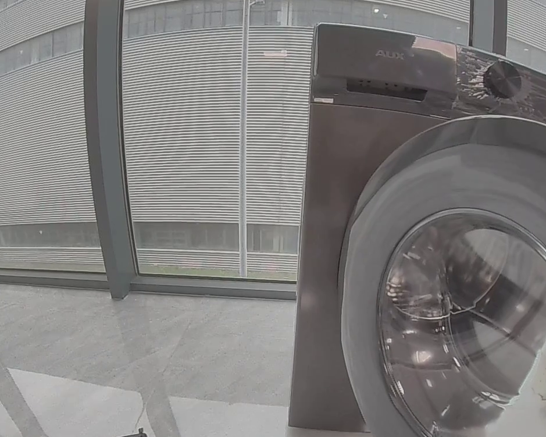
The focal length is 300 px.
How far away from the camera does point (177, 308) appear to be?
1190mm

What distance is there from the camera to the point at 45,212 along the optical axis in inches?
51.58

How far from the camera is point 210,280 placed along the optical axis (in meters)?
1.335

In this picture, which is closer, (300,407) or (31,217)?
(300,407)

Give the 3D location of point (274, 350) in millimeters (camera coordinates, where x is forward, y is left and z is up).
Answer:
(944, -2, -435)

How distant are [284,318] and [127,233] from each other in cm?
79.9

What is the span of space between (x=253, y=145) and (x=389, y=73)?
0.835m

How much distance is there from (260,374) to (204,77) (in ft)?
3.585

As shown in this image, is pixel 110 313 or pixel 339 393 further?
pixel 110 313

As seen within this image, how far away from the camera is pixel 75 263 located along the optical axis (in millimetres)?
1368

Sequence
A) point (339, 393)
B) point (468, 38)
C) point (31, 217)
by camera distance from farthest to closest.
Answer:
1. point (31, 217)
2. point (468, 38)
3. point (339, 393)

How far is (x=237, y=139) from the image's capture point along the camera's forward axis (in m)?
1.204

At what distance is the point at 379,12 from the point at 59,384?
1683 mm

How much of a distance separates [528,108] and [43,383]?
1.346 meters

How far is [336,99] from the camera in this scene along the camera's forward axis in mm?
436

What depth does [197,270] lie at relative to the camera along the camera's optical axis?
1359mm

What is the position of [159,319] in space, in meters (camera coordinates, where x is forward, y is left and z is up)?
(1.105, 0.454, -0.381)

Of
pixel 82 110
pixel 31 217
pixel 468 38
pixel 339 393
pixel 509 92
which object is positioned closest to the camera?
pixel 509 92

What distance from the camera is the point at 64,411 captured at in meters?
0.623

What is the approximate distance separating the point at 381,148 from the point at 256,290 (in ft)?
3.149

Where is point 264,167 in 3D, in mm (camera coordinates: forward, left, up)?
(1224, 33, 203)

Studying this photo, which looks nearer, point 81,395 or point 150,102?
point 81,395

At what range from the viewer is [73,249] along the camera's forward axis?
1.350 meters
